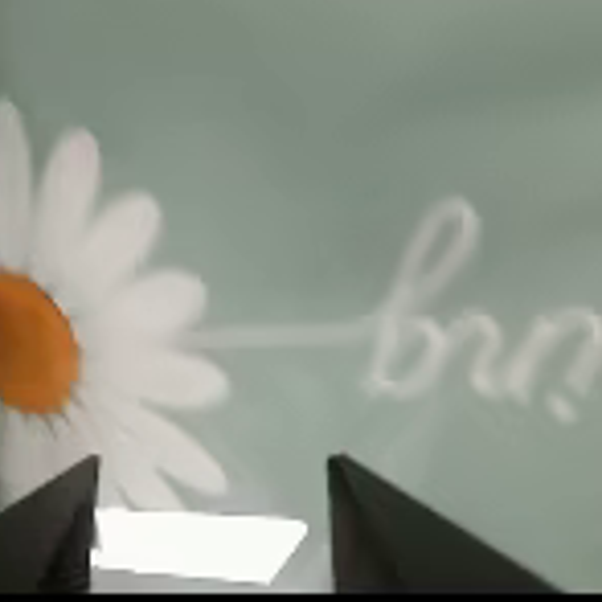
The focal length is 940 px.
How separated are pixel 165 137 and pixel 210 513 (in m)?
0.100

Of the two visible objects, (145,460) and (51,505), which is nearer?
(51,505)

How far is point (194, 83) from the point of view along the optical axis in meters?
0.203

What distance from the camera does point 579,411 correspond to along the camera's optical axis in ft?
0.637

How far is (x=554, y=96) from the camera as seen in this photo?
0.576 feet

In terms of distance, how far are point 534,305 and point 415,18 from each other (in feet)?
0.197

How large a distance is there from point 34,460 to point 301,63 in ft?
0.471

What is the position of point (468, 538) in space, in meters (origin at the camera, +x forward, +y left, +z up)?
(0.154, -0.027, -0.038)

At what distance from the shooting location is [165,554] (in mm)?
257

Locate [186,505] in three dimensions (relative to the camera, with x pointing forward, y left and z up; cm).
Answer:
(24.8, 3.0, -5.4)

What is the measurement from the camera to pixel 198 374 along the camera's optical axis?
230 mm

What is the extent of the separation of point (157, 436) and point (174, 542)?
0.033m

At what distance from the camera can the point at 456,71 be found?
181 mm

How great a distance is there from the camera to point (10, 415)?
0.264 meters

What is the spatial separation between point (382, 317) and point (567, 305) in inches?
1.49

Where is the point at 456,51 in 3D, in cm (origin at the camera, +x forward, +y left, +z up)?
(17.9, -2.9, 4.7)

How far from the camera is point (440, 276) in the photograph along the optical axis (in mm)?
196

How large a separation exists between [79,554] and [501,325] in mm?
94

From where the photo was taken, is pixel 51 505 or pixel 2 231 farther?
pixel 2 231

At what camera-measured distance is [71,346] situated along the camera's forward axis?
244 millimetres
